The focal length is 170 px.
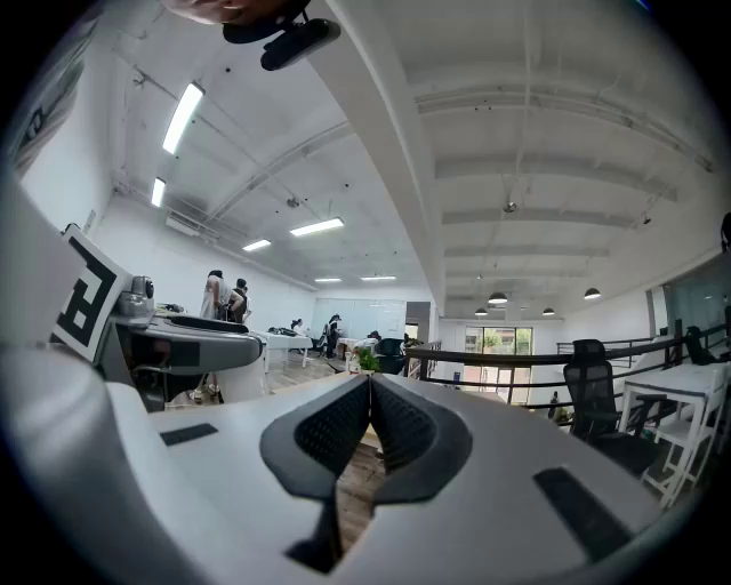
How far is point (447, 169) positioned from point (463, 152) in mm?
374

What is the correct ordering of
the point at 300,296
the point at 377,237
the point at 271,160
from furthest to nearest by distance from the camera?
the point at 300,296
the point at 377,237
the point at 271,160

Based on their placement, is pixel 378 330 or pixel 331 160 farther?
pixel 378 330

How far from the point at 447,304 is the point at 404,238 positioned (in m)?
4.378

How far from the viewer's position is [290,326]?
258.29 inches

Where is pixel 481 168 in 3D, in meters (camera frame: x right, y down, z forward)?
(1.748, -1.919, 2.088)

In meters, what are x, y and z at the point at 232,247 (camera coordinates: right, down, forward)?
(-4.448, -1.420, 4.665)

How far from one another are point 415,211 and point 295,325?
18.954 ft

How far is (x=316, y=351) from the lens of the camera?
6.189m

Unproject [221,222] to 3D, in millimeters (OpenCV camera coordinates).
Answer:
(-4485, -2082, 4069)

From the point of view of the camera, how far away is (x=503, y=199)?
8.895 ft

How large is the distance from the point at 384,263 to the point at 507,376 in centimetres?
803.0

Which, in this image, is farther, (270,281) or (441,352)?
(270,281)

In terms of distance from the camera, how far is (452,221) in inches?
141.84

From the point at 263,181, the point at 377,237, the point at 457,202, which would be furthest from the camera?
the point at 377,237

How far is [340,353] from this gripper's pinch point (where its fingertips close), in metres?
6.530

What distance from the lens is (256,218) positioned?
13.644 ft

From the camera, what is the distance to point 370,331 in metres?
6.520

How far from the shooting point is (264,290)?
19.212ft

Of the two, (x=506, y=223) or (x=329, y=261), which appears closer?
(x=506, y=223)

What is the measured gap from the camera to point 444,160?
7.307 ft

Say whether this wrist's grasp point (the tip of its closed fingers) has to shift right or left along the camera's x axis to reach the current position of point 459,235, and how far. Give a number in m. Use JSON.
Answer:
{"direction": "right", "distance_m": 2.408}

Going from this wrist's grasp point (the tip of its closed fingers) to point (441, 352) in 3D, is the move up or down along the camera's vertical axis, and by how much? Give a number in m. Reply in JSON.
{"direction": "down", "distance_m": 0.454}

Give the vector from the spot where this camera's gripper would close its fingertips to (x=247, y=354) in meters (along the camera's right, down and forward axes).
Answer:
(-0.093, -0.001, 0.013)

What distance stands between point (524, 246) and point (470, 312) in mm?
3847

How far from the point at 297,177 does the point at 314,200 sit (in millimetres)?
704

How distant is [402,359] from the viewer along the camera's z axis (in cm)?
151.4
